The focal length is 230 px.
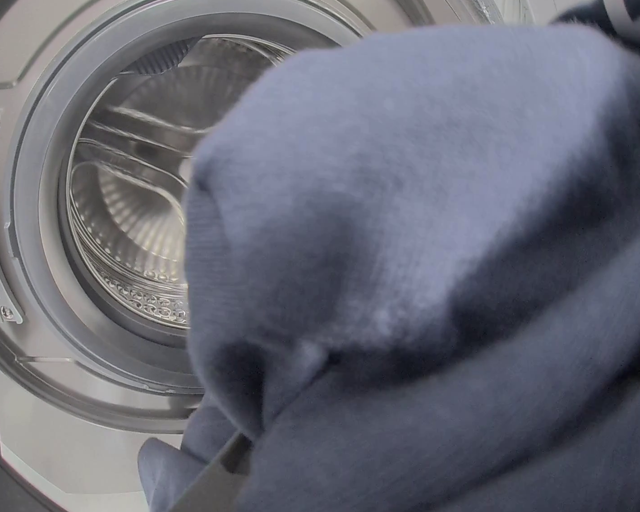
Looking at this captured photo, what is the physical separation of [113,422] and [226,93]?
0.470m

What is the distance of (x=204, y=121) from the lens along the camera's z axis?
12.65 inches

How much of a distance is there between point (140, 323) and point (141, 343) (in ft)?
0.094

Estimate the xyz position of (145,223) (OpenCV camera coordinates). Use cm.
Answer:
(-30.7, -6.0, 34.7)

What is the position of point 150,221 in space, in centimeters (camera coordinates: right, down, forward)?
(-29.7, -6.4, 35.1)

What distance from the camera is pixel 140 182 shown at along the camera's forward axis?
1.010ft

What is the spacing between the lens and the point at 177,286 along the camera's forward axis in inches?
15.96

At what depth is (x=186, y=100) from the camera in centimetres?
29.6

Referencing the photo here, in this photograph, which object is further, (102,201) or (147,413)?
(102,201)

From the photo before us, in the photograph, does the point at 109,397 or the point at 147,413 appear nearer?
the point at 109,397

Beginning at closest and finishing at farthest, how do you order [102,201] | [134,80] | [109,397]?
[109,397] < [134,80] < [102,201]

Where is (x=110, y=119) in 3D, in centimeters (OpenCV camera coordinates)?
(-31.0, -21.0, 24.2)

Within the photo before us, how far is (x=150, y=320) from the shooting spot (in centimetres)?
20.3

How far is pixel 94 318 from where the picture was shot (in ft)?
0.418

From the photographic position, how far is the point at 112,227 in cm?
31.3

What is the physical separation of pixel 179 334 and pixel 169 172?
25.8 cm

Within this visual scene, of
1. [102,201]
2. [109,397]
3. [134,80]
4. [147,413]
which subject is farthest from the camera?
[102,201]

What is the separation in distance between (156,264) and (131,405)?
303 mm

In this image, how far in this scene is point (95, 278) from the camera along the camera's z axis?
152 millimetres

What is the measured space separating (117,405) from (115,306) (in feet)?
0.299

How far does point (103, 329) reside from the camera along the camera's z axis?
130 millimetres

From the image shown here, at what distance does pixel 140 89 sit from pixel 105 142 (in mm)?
98
